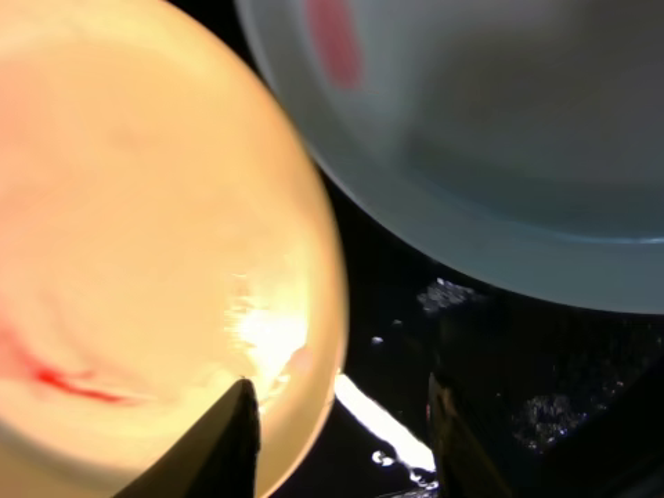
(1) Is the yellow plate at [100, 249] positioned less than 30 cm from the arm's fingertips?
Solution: yes
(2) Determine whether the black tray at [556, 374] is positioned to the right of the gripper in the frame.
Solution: yes
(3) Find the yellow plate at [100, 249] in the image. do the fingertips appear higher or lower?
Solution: lower
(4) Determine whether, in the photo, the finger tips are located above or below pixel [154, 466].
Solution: above
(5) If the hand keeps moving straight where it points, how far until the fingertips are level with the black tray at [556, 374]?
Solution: 3.6 cm
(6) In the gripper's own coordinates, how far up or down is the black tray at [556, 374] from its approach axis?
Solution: down 2.1 cm
